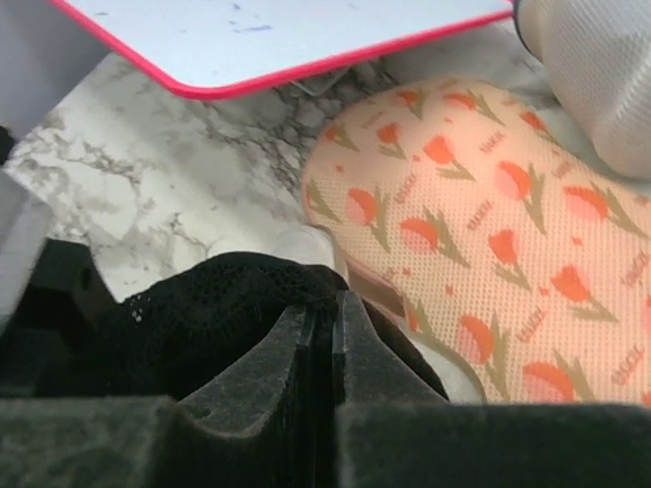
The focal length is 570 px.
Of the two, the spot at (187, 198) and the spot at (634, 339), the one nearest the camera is the spot at (634, 339).
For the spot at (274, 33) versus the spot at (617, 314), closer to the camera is the spot at (617, 314).
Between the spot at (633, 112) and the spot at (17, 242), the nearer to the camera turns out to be the spot at (17, 242).
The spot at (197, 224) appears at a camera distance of 49 centimeters.
